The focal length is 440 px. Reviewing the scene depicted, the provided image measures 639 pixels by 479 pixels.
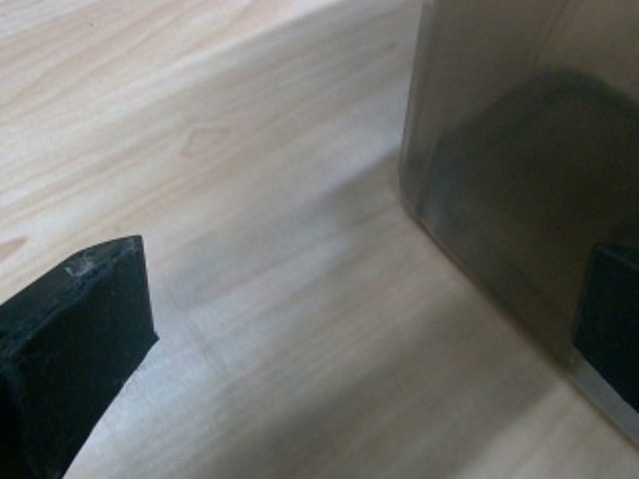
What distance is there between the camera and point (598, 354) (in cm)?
7.9

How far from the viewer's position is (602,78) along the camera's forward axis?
0.251 feet

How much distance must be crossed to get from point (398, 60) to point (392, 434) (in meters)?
0.159

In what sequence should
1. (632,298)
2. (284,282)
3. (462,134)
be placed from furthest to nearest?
(284,282), (462,134), (632,298)

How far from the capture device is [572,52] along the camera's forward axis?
0.079m

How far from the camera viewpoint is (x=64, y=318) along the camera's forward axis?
62 millimetres

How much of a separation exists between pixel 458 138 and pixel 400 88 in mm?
87

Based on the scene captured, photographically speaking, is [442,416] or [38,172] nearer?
[442,416]

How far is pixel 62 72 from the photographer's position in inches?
7.53

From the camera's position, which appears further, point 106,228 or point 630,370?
point 106,228

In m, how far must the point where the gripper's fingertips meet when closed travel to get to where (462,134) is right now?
0.044

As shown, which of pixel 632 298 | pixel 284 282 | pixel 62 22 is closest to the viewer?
pixel 632 298

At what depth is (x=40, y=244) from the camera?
0.503ft

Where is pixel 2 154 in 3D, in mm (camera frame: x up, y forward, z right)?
(33, 170, -125)

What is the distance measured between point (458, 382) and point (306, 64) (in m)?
0.148

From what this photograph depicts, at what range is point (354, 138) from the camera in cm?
17.9

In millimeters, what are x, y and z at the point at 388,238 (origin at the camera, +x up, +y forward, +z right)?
(0, 158, 25)

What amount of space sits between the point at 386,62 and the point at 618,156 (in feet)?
0.453

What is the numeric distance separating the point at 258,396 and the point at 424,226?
83 millimetres

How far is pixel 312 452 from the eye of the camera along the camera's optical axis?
0.126m

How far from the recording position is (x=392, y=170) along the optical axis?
0.564ft

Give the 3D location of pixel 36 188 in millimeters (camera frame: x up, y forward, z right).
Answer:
(19, 164, -107)

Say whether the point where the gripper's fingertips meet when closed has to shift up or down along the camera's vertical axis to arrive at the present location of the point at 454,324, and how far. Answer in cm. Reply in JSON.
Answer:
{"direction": "down", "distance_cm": 2.1}

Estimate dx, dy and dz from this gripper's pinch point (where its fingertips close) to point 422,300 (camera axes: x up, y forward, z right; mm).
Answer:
(-13, 35, 25)

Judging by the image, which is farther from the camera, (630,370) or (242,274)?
(242,274)

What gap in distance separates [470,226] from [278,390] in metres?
0.080

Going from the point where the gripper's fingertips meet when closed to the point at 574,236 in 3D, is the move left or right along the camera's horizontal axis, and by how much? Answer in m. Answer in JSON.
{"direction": "right", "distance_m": 0.047}
